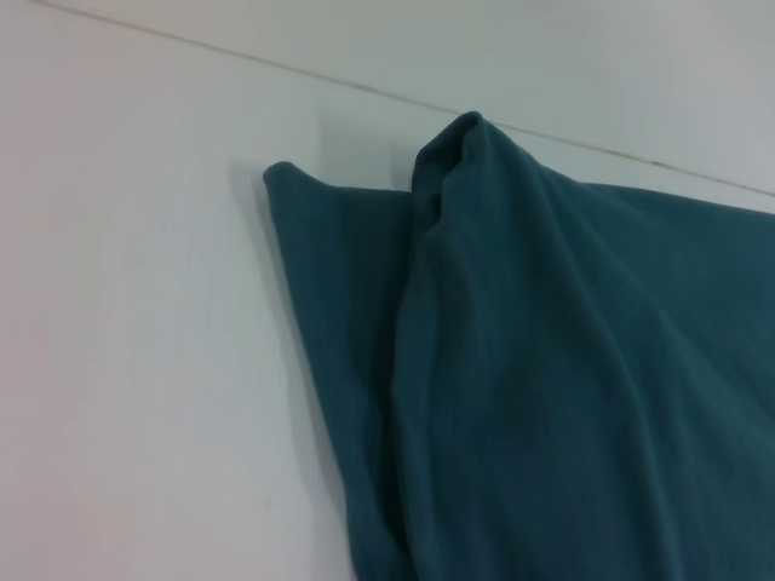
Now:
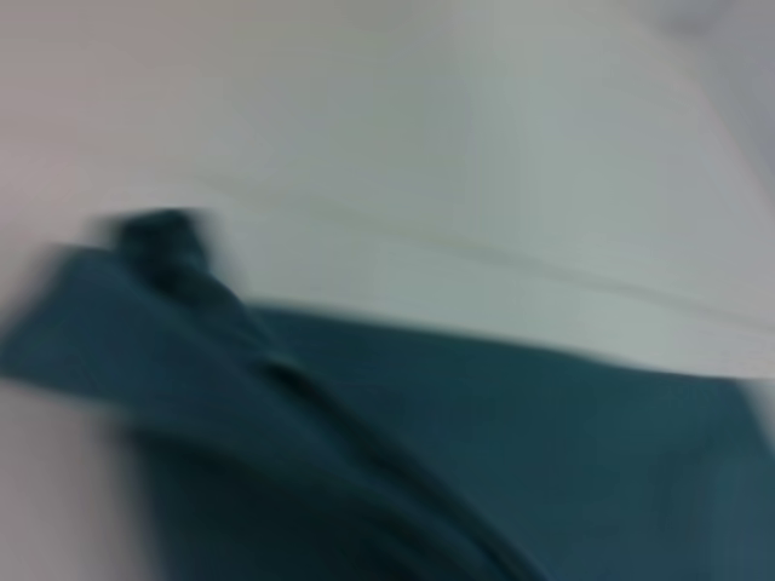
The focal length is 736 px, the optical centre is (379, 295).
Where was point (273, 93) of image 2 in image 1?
out of view
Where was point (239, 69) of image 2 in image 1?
out of view
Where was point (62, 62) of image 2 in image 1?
out of view
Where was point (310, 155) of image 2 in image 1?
[498, 35]
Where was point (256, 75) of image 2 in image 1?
out of view
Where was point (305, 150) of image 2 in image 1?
[492, 29]
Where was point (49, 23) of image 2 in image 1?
out of view
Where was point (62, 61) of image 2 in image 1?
out of view
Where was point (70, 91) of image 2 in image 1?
out of view
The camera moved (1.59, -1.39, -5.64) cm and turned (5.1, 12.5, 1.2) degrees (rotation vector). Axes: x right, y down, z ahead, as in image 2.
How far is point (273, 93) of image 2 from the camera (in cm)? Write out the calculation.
Same point in image 1: out of view, so can't triangulate
Depth ≈ 47.9 cm
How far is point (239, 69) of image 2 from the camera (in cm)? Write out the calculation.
Same point in image 1: out of view, so can't triangulate
Depth ≈ 47.3 cm
